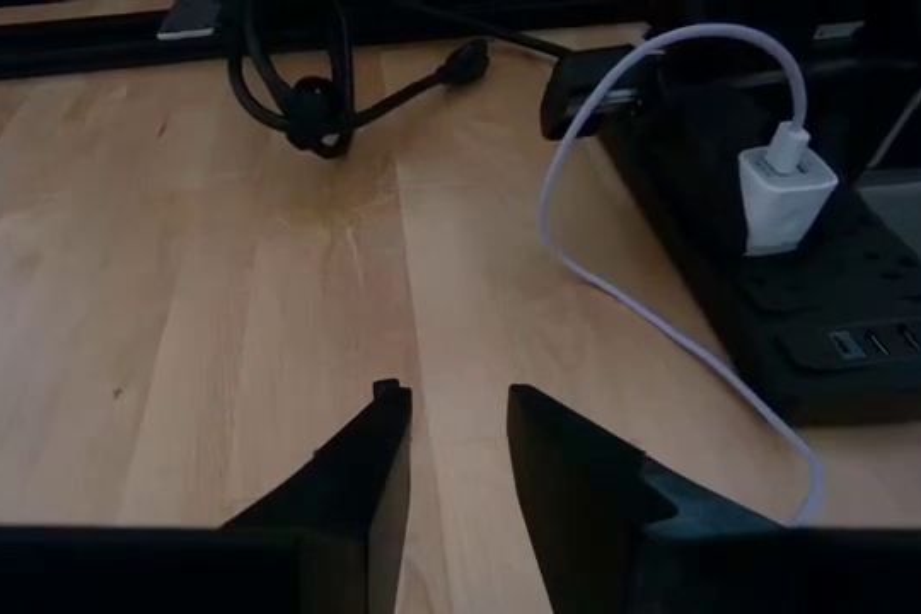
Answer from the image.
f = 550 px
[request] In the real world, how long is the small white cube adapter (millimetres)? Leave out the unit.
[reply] 59
